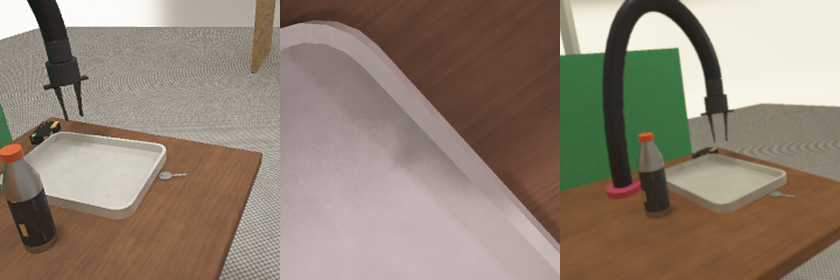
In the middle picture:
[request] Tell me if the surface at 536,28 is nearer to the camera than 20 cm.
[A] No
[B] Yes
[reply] [B] Yes
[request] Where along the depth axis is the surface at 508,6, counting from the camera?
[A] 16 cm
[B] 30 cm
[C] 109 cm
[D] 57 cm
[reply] [A] 16 cm
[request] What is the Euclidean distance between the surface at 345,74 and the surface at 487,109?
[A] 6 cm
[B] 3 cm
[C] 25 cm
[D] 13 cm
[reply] [A] 6 cm
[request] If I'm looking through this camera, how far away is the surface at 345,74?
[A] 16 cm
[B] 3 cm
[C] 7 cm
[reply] [A] 16 cm
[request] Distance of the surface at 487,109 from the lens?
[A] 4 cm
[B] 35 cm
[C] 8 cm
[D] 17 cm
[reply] [D] 17 cm
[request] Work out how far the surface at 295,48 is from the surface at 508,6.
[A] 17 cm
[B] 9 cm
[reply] [B] 9 cm
